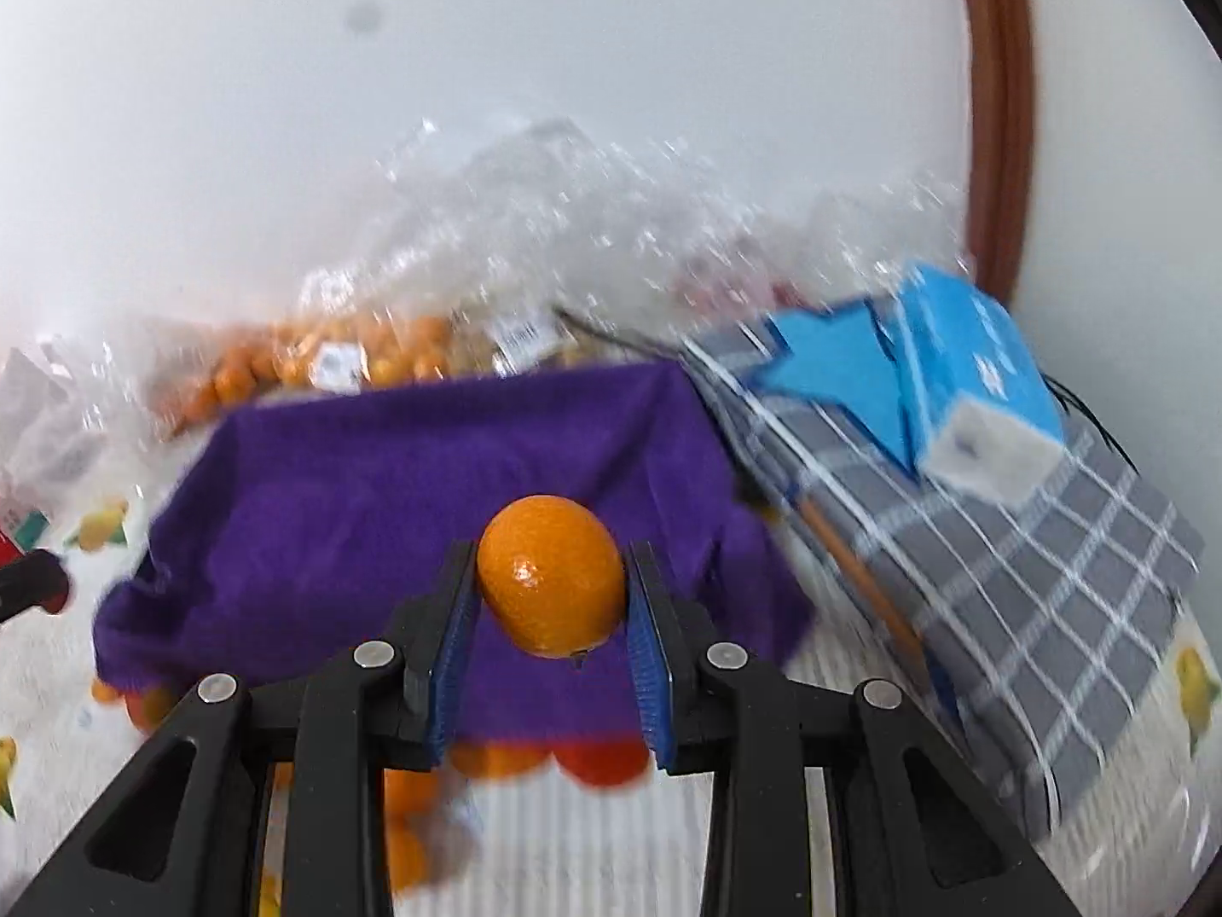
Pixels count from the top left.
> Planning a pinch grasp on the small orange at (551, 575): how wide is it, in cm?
3 centimeters
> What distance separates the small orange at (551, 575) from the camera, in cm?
10 centimeters
